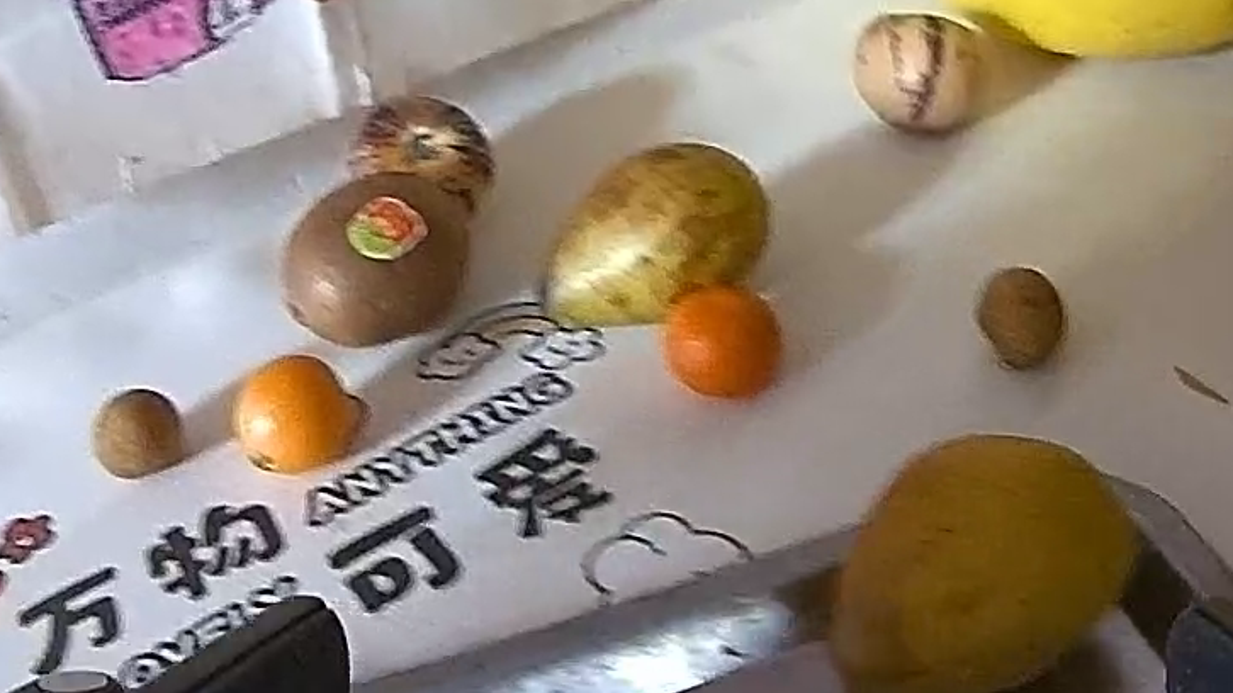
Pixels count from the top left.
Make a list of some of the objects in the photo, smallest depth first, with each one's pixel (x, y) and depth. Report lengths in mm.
small orange fruit: [294, 413]; 349 mm
small orange fruit: [722, 340]; 359 mm
yellow green pear: [666, 223]; 368 mm
brown kiwi: [379, 259]; 379 mm

